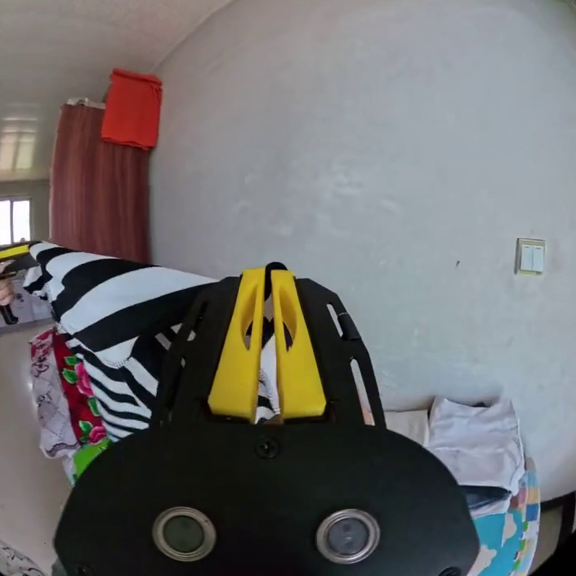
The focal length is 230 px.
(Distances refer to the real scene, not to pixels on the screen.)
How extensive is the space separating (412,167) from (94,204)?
1925mm

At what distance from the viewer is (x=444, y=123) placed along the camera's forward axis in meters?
0.579

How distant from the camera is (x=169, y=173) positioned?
4.649 feet

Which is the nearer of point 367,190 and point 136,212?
point 367,190

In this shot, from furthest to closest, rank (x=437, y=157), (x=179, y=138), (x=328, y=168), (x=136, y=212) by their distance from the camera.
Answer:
(x=136, y=212) → (x=179, y=138) → (x=328, y=168) → (x=437, y=157)

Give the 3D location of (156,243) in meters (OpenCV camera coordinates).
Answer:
(-1.077, -0.361, 1.671)

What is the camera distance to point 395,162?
2.352 feet

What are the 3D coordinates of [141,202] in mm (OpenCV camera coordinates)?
(-1169, -680, 1531)

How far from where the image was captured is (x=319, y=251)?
97.1 centimetres

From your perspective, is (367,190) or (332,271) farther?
(332,271)

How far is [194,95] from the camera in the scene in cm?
113.8

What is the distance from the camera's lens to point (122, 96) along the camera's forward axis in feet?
3.569

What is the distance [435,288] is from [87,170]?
7.086 ft

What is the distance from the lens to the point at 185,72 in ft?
3.753

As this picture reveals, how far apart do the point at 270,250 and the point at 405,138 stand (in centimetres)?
76.0

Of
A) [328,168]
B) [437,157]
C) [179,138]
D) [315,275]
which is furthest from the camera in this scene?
[179,138]

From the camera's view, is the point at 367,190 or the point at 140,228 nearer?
the point at 367,190

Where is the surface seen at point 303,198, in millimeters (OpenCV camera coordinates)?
(71, -387, 950)

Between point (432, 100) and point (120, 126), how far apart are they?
196.2 centimetres

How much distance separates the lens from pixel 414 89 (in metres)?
0.582

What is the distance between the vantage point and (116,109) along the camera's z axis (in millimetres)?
1091

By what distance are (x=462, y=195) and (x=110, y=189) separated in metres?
2.076

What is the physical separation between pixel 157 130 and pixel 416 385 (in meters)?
2.388
